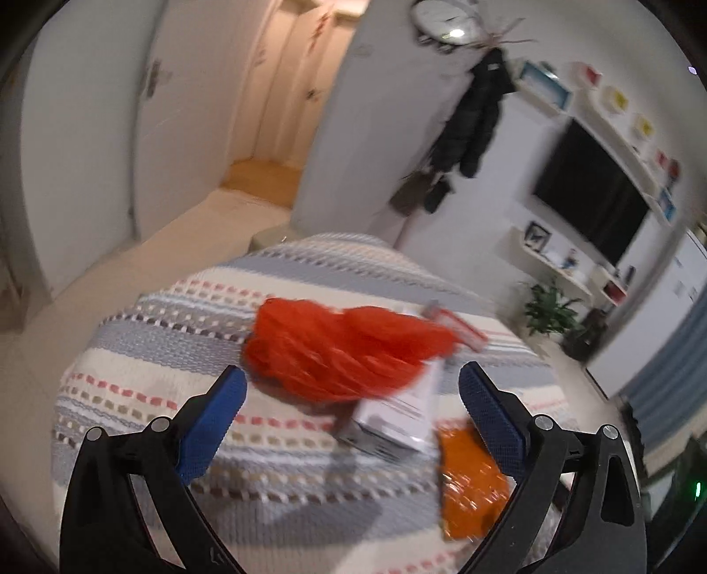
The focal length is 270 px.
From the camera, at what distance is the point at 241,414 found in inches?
7.01

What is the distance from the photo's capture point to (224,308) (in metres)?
0.242

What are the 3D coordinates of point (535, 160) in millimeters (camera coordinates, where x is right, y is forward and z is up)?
(1128, 1261, 818)

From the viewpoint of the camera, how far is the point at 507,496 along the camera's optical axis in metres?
0.173

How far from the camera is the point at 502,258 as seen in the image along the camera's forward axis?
1.690 metres

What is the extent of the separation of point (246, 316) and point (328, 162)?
5.132 feet

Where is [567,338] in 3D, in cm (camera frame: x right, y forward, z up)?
(197.6, 192.2, -43.0)

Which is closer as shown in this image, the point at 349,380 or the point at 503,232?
the point at 349,380

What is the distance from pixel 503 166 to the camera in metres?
1.343

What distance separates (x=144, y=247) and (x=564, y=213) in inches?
103.64

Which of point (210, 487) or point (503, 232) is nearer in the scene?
point (210, 487)

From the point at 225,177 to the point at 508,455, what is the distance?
258.7cm

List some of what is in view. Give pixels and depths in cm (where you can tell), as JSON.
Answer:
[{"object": "red plastic bag", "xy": [345, 348], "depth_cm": 16.3}, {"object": "clock", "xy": [446, 17]}]

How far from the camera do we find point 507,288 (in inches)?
71.11

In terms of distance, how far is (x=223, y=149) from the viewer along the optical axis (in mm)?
1827

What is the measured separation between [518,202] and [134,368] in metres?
1.888

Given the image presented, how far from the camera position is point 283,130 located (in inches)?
109.22

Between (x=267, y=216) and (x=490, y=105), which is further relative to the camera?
(x=267, y=216)
